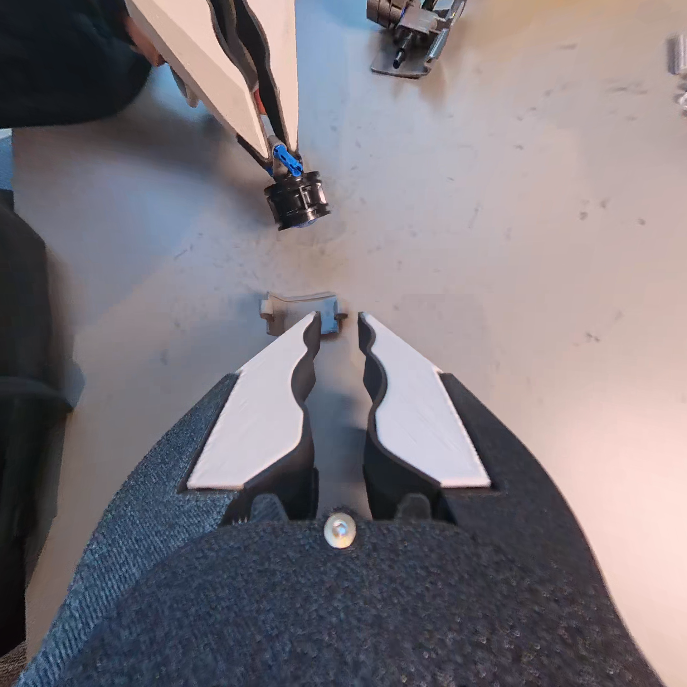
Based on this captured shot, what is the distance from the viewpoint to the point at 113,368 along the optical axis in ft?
0.600

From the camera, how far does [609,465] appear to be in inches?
5.18

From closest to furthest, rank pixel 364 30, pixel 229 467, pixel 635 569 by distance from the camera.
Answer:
pixel 229 467, pixel 635 569, pixel 364 30

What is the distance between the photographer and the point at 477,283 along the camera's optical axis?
0.518 feet

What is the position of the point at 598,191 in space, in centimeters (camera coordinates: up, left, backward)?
(8.3, -13.9, -15.7)

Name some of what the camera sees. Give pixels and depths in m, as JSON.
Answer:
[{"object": "grey brick assembly", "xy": [409, 33], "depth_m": 0.184}, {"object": "black wheel hub", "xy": [297, 202], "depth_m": 0.140}]

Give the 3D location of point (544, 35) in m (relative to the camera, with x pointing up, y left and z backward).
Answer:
(0.195, -0.127, -0.182)

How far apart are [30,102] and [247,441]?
338 millimetres

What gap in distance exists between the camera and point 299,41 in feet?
0.702

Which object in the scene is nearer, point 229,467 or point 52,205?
point 229,467

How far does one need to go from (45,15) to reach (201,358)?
0.869ft

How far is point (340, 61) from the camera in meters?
0.204

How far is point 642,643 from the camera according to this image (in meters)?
0.117

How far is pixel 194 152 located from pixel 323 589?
26.2cm

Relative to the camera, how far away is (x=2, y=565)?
0.152 m

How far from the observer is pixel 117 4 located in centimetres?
11.5

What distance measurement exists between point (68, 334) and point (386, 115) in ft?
0.840
